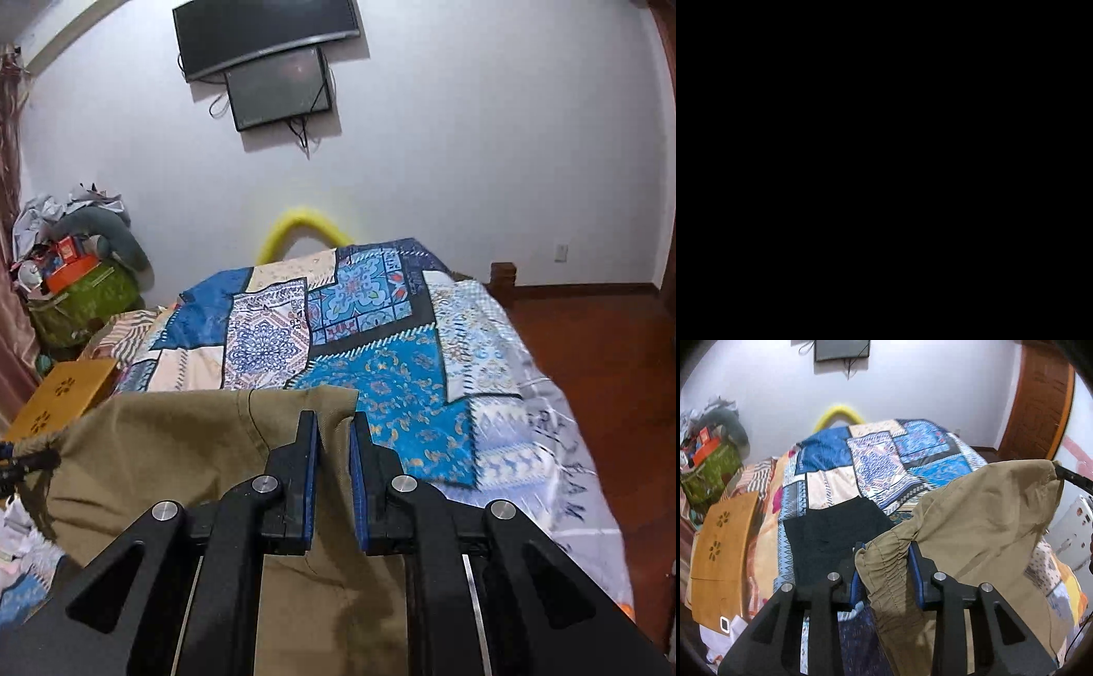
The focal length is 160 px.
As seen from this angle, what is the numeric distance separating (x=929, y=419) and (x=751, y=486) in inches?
61.28

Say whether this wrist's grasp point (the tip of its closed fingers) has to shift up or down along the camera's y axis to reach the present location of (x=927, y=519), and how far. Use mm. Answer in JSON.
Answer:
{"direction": "up", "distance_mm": 24}

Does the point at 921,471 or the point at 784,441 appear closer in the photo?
the point at 921,471

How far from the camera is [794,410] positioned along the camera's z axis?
928 millimetres

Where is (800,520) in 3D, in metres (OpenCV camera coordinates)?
(-0.214, 0.033, 0.351)

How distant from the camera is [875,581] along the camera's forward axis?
0.306 feet

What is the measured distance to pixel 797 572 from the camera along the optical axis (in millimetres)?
273

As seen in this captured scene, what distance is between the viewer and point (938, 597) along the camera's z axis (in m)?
0.062

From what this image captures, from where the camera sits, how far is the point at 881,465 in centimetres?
52.0

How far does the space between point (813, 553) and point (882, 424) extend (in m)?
0.541

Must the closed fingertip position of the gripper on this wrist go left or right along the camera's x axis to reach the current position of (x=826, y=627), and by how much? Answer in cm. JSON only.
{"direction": "left", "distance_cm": 2.3}

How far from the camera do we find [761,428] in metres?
0.893

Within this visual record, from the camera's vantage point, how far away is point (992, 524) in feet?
0.452

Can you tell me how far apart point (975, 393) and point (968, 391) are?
0.133 m

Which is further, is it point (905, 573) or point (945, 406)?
point (945, 406)

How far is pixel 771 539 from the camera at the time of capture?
12.26 inches

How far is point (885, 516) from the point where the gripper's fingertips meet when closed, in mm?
239

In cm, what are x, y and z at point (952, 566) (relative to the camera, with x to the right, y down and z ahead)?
(6.0, 5.4, 13.0)

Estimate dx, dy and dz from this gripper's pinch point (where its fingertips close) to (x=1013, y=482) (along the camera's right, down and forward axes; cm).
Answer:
(14.1, -6.2, 0.6)

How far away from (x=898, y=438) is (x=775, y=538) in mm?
519

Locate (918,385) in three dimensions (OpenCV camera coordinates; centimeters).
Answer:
(27.8, -106.4, 108.4)

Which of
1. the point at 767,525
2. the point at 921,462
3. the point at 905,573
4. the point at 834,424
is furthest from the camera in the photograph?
the point at 834,424

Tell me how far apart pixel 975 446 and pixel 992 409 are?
1.996 feet

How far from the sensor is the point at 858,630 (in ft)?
0.639

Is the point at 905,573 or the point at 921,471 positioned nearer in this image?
the point at 905,573

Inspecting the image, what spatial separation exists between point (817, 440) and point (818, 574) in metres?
0.457

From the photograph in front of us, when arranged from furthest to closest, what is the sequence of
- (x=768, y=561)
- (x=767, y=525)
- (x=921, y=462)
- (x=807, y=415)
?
(x=807, y=415) > (x=921, y=462) > (x=767, y=525) > (x=768, y=561)
